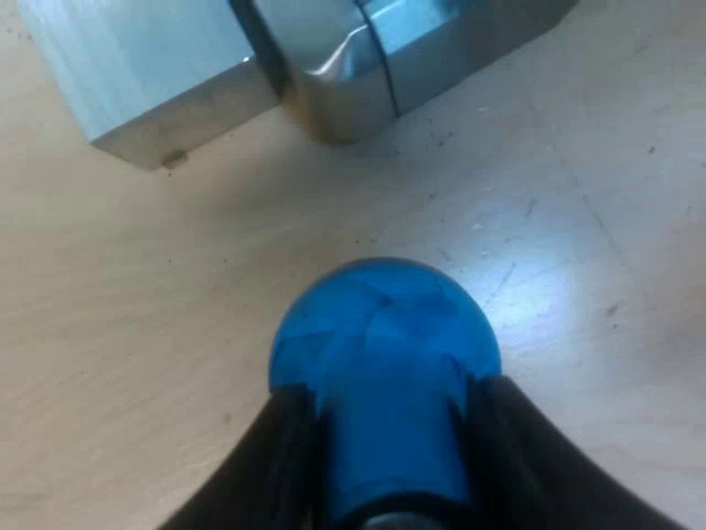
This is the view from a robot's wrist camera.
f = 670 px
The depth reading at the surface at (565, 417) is 23 cm.
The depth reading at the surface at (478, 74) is 23 cm.
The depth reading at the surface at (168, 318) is 23 cm.
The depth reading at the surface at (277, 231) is 23 cm.
